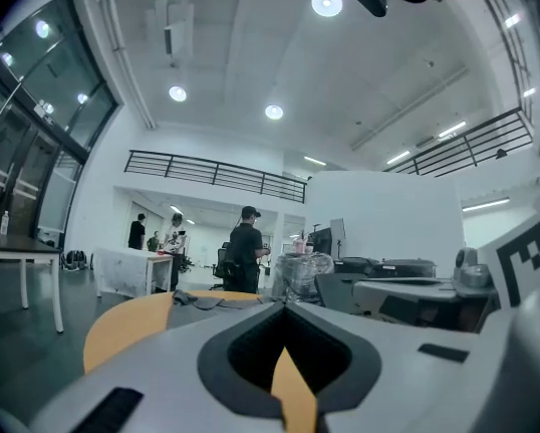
Prompt: pixel 347,161 further from lens than the shirt located at 198,300
True or false?
Response: true

Prompt: depth of pixel 378,154
(Unit: m) Leave out the unit.
Response: 5.97

Prompt: Tell me how far into the scene pixel 296,166 sits, measured from the camera. (Unit: m) Leave out the unit.
Response: 6.79

